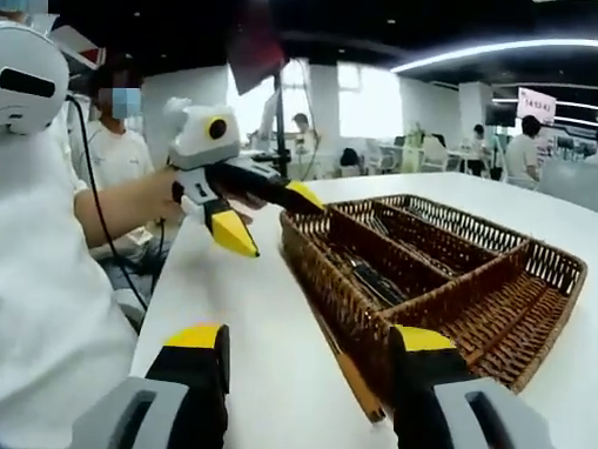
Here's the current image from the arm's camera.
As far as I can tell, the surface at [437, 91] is 4087 mm from the camera.
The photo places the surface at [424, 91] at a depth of 4024 mm.
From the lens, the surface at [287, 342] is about 191 mm away.
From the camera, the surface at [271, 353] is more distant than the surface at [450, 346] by 105 mm.
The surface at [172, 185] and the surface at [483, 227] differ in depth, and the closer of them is the surface at [172, 185].
